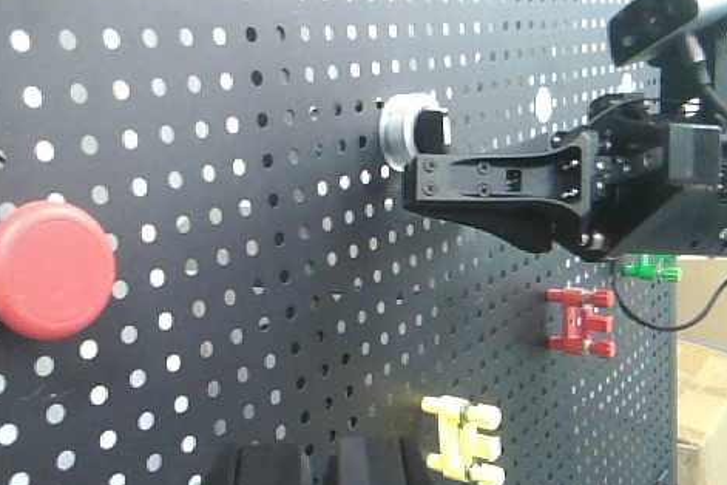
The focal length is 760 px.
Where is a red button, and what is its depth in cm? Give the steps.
Position in the image: (48, 258)
Edge pixels: (0, 318), (96, 222)
Apparent span = sqrt((96 - 0)^2 + (318 - 222)^2) = 136 px
Real span: about 3.8 cm
Depth = focal length * real span / apparent span = 760 * 3.8 / 136 = 21.2 cm
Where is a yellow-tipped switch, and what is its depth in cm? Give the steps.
Position in the image: (466, 456)
Edge pixels: (460, 399), (465, 481)
Apparent span = sqrt((465 - 460)^2 + (481 - 399)^2) = 82 px
Real span: about 4.1 cm
Depth = focal length * real span / apparent span = 760 * 4.1 / 82 = 38.0 cm
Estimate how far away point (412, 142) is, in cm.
34.9
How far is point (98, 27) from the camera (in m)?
0.238
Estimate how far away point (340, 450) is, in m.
0.101
